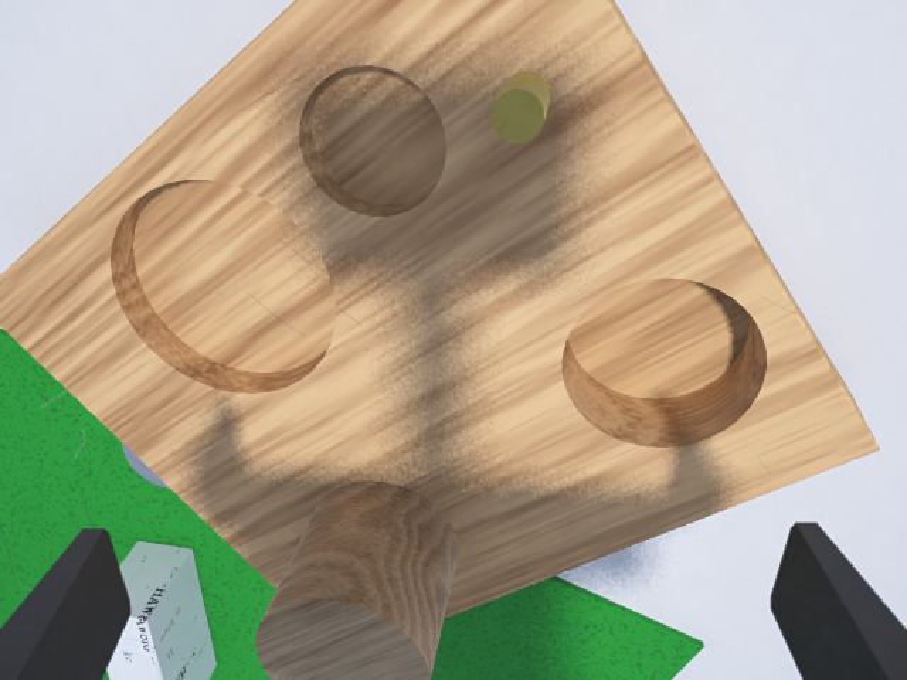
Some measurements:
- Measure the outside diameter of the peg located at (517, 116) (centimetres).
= 0.9
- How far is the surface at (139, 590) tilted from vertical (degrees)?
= 0
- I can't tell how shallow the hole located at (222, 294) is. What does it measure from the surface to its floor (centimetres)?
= 1.0
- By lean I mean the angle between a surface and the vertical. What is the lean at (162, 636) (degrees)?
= 0
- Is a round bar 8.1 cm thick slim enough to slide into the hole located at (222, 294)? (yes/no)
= No.
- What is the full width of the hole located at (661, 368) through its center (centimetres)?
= 4.2
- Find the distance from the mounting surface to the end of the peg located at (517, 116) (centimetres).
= 1.6
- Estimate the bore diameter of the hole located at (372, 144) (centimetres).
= 2.9
